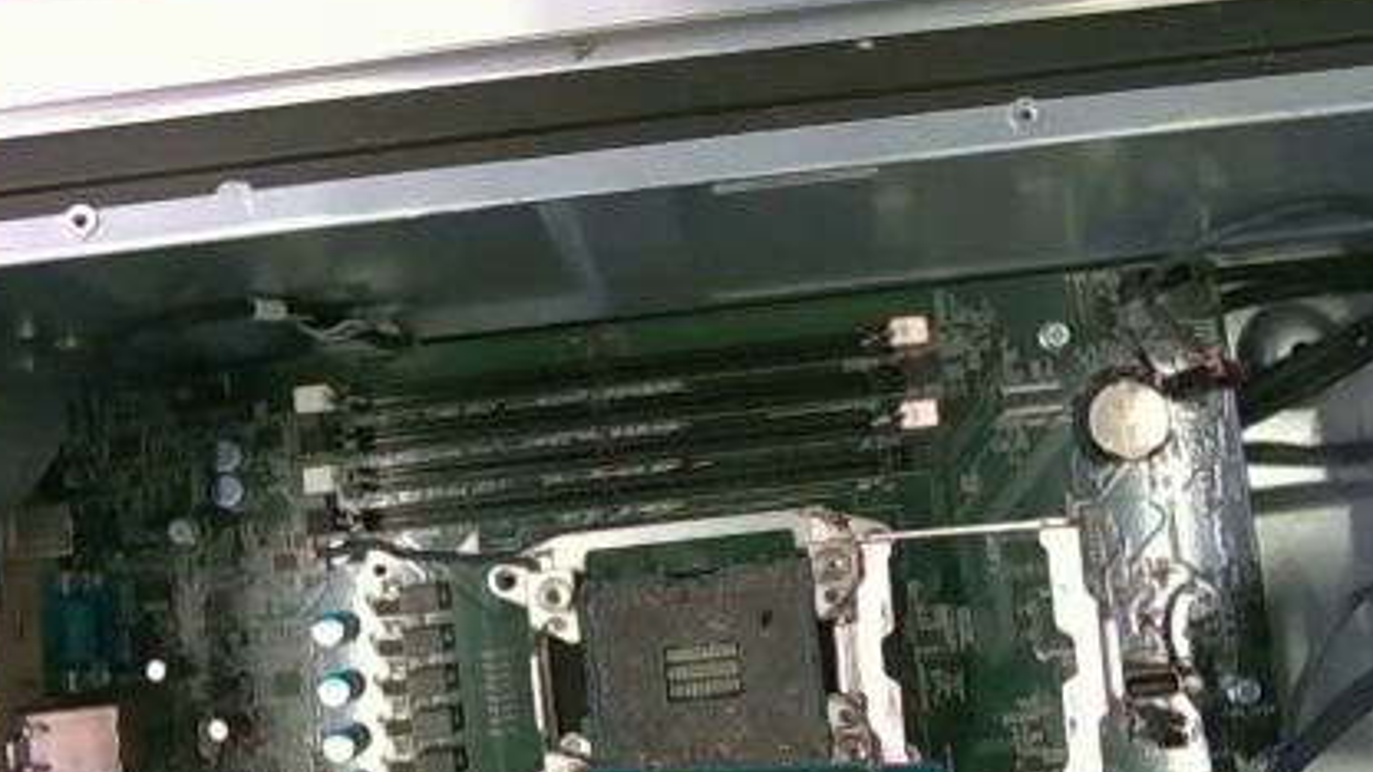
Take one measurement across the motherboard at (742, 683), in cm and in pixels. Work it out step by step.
Actual size ≈ 30.4 cm
Opposite edges: (19, 709), (1265, 665)
Size in pixels = √((1265 − 19)² + (709 − 665)²) = 1247 px
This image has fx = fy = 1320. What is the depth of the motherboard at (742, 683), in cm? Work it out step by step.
Distance from the camera = focal length × actual size / size in pixels = 1320 × 30.4 / 1247 = 32.2 cm
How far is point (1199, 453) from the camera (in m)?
0.332
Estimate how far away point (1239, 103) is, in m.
0.189
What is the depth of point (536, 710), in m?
0.322
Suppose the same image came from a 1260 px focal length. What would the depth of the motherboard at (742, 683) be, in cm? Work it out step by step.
Distance from the camera = focal length × actual size / size in pixels = 1260 × 30.4 / 1247 = 30.7 cm
